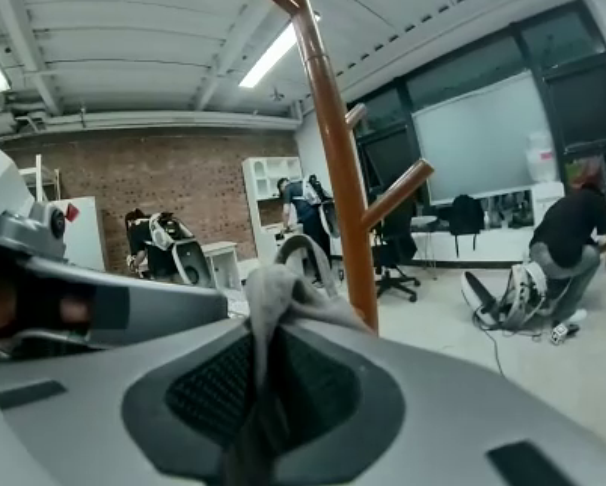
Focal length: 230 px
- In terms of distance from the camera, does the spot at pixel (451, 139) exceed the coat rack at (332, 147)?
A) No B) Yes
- B
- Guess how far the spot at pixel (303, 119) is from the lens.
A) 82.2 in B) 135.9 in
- B
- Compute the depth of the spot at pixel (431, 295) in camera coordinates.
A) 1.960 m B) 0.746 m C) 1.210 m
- A
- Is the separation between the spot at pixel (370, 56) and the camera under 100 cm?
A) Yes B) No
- B
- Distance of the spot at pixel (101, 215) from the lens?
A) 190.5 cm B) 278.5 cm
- A
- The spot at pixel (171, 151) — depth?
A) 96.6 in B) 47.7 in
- A
